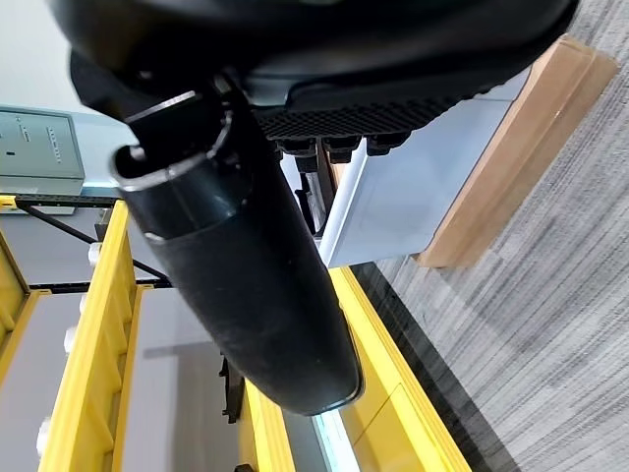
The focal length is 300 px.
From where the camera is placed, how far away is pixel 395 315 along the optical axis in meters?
1.134

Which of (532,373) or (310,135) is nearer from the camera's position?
(310,135)

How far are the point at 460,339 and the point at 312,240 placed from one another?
939 millimetres

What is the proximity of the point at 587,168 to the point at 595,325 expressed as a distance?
0.307 meters

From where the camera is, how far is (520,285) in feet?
2.302

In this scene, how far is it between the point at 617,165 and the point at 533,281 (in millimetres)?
275

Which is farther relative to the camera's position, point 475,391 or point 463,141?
point 475,391

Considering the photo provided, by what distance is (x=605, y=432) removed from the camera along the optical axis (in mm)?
542

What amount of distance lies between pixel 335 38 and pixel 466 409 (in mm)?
1035

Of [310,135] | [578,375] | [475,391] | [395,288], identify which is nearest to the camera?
[310,135]

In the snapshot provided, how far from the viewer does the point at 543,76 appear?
1.511 feet

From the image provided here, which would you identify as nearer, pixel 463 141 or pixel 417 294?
pixel 463 141

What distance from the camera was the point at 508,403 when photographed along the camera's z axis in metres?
0.725

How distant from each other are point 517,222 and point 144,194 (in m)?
0.792

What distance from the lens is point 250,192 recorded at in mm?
54

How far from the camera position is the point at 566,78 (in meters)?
0.474

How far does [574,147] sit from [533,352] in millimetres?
446

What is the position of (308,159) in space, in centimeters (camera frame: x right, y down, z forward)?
(-0.2, -3.7, 12.8)

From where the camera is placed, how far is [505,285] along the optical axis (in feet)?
2.412

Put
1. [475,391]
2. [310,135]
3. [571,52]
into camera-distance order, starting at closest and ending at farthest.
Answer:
[310,135] < [571,52] < [475,391]

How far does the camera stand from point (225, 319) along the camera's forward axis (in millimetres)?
61

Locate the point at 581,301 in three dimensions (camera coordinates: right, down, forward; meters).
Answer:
(0.535, 0.114, 0.587)

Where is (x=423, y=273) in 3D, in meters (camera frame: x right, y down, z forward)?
(0.372, 0.099, 1.005)
